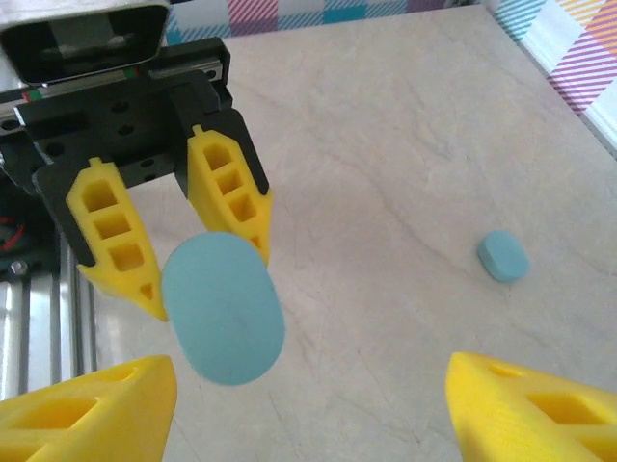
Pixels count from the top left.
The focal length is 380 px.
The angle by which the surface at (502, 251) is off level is 3 degrees.
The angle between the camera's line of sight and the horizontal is 61 degrees.
